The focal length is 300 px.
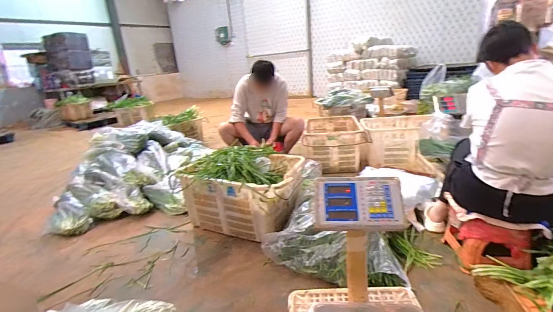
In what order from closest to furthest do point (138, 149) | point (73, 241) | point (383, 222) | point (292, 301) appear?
point (383, 222)
point (292, 301)
point (73, 241)
point (138, 149)

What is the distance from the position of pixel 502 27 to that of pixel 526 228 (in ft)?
2.472

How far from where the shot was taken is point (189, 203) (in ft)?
5.546

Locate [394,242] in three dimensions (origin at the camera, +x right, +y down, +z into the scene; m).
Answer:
(0.505, 0.368, 1.260)

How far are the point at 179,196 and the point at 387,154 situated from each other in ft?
4.896

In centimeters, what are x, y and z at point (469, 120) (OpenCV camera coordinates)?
(75.6, -13.8, 115.7)

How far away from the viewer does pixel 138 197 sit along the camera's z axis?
6.300ft

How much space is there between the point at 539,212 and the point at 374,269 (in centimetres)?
63.7

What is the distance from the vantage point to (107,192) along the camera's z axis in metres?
1.909

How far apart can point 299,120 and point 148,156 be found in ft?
3.916

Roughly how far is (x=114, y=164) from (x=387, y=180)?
6.065ft

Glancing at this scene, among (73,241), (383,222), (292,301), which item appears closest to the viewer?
(383,222)

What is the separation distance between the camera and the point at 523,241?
3.627 ft

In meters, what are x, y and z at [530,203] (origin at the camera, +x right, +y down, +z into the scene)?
(0.942, 0.175, 1.093)

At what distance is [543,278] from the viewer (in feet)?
3.154

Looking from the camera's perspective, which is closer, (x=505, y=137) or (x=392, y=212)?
(x=392, y=212)

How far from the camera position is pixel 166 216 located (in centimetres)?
182.1

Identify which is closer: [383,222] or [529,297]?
[383,222]

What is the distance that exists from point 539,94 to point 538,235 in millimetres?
526

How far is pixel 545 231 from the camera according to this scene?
42.09 inches

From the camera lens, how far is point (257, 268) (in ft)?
4.371

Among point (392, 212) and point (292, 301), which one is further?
point (292, 301)

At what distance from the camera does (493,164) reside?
1036 millimetres
